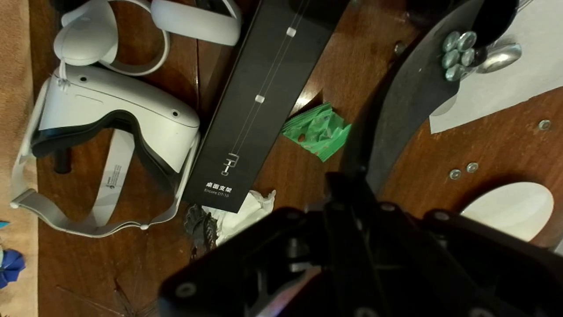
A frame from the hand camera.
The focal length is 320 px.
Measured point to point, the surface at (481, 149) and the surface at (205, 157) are 476 millimeters apart.
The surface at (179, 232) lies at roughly 576 millimeters from the camera.
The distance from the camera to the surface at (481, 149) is 571 millimeters.
